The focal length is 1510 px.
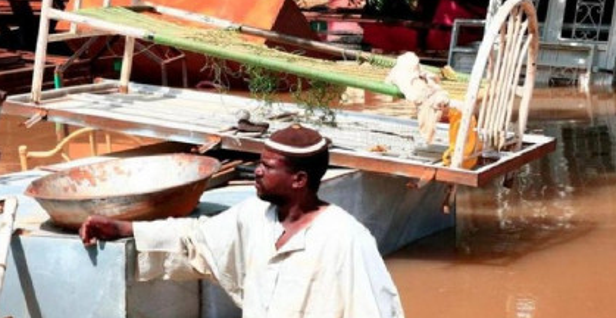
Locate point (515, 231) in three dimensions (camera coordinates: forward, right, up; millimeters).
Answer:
(8571, 1176, -413)

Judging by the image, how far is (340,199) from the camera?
7.56 meters

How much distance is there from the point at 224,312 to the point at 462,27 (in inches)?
422

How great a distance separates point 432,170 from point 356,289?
2109 mm

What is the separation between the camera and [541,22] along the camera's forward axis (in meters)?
16.9

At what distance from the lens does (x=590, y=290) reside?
7.26 meters

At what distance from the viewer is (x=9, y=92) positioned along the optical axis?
1375 centimetres

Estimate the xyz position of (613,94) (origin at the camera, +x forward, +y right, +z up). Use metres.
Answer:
(14.91, 3.00, 0.63)

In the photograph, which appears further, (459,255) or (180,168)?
(459,255)

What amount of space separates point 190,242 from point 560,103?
8967 mm

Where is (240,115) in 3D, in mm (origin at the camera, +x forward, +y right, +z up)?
(8255, -370, 237)

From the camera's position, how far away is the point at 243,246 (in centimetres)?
567

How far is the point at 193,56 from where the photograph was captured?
14.1 metres

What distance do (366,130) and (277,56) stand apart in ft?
2.67

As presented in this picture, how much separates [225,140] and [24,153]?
172 centimetres

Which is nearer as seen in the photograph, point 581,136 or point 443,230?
point 443,230

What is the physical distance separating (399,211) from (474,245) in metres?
0.48

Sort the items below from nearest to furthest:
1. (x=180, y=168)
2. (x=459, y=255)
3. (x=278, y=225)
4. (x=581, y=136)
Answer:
(x=278, y=225) → (x=180, y=168) → (x=459, y=255) → (x=581, y=136)

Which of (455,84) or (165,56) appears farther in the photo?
(165,56)

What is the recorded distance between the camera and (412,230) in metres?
8.34

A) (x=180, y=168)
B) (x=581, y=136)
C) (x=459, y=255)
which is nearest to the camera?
(x=180, y=168)

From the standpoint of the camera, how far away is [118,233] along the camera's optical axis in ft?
19.2

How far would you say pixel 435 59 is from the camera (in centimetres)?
1625
